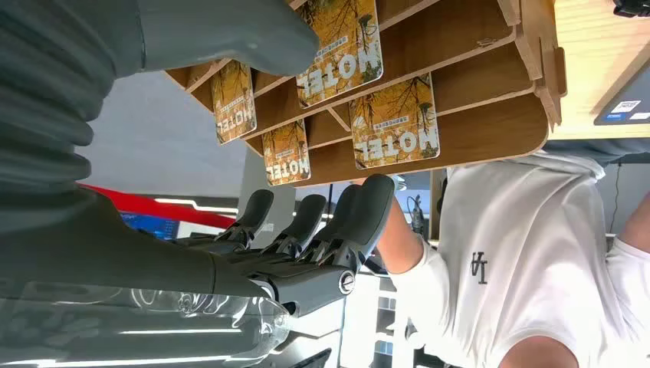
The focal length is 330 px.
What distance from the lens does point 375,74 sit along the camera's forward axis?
5.06 inches

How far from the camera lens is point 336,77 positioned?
0.466 ft

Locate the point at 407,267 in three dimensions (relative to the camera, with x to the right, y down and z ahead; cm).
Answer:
(16.0, 15.1, 63.2)

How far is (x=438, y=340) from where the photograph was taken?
0.705m

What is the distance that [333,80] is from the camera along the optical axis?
143 millimetres

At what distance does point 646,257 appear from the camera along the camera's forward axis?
0.637 meters

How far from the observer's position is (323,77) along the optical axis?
14.7cm

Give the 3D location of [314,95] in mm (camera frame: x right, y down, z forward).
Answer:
(-4, -43, 152)

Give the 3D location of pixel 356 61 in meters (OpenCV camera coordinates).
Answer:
(0.013, -0.052, 0.134)

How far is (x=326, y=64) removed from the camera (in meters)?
0.145

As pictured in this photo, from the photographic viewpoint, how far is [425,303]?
0.678 meters

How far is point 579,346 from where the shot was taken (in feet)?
2.016
